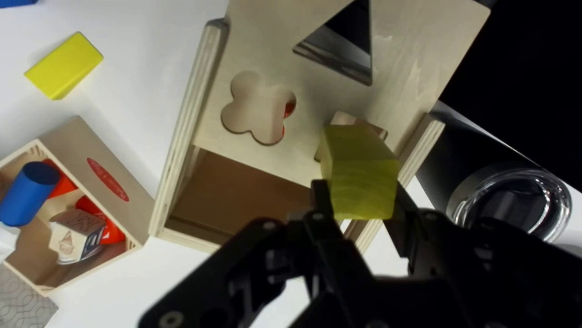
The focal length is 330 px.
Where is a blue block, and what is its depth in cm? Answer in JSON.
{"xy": [37, 179], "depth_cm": 30.1}
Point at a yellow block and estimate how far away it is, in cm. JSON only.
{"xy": [57, 73], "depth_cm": 30.0}
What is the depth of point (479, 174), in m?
0.21
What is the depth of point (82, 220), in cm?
31.5
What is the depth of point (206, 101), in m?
0.19
